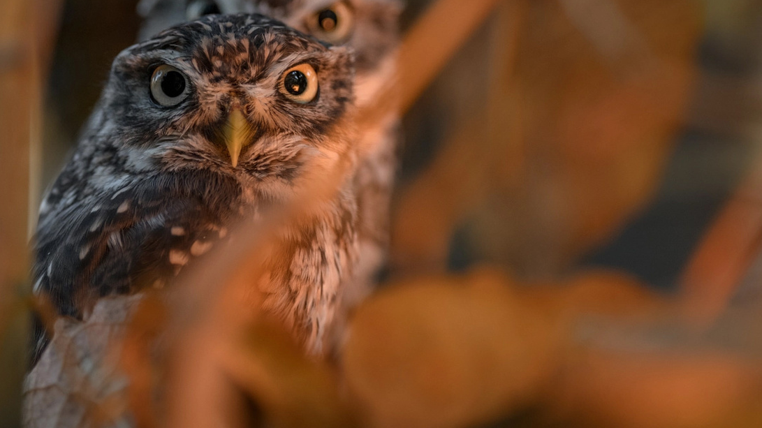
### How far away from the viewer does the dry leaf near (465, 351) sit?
It's about 27.4 cm away.

